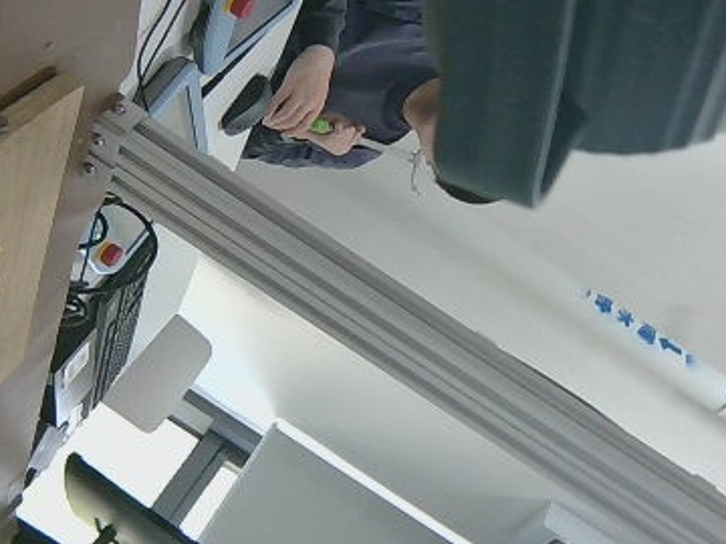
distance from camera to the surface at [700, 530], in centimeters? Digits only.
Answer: 63.5
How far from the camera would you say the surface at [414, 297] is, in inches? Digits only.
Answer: 25.5
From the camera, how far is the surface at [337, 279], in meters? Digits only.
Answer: 0.640
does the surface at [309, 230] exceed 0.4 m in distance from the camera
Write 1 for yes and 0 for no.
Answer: 1
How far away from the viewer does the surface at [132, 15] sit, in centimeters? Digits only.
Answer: 60.1
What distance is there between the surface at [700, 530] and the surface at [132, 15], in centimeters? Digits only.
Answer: 50.9
